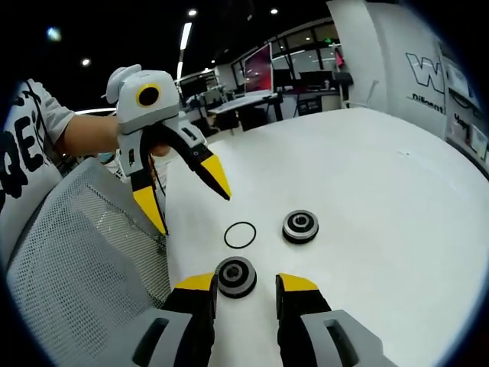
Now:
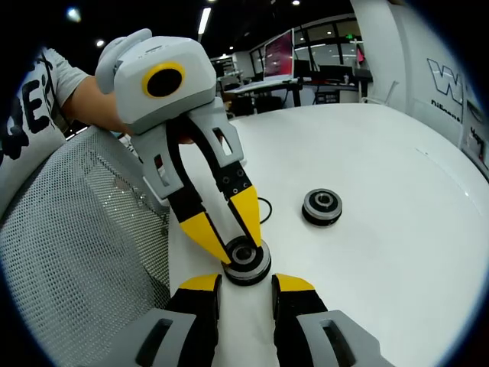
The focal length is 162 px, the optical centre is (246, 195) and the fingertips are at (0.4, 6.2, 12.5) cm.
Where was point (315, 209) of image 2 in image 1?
[294, 231]
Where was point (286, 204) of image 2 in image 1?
[268, 226]
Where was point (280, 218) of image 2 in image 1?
[263, 239]
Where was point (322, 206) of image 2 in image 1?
[299, 227]
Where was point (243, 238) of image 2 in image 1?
[231, 260]
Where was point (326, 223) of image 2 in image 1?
[305, 241]
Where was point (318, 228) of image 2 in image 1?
[298, 246]
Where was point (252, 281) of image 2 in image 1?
[240, 295]
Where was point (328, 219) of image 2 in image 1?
[306, 238]
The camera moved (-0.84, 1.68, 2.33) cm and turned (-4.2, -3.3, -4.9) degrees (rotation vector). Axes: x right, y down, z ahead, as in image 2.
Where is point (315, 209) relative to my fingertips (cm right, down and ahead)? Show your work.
Match in image 1: (294, 231)
Lens distortion: too large to triangulate
Depth: about 14.8 cm
Right of the camera: about 6.8 cm
Down from the camera: about 1.4 cm
From the fingertips = (right, down, depth) - fingertips = (6.8, 1.4, 14.8) - (0.4, 6.2, 12.5) = (6.4, -4.8, 2.3) cm
Between the fingers? no
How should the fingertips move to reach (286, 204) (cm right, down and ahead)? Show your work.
Match in image 1: (268, 226)
Lens distortion: small
Corrected for the turn = (268, 226) rotated by (4.2, 3.3, 4.9) degrees = (275, 216)
Shift in y = 216 - 204 = 12 px
Pixels from centre = 216 - 195 = 21 px
Depth = (focal length * move down - pixels from centre * move ahead) / shift = (162 * 1.68 - 21 * 2.33) / 12 = (272.16 - 48.93) / 12 = 223.23 / 12 = 18.6 cm
Right of the camera = (x - centre x) * depth / focal length = (286 - 246) * 18.6 / 162 = 4.6 cm
Down from the camera = (y - centre y) * depth / focal length = (204 - 195) * 18.6 / 162 = 1.0 cm
From the fingertips = (right, down, depth) - fingertips = (4.6, 1.0, 18.6) - (0.4, 6.2, 12.5) = (4.2, -5.2, 6.1) cm
Between the fingers? no
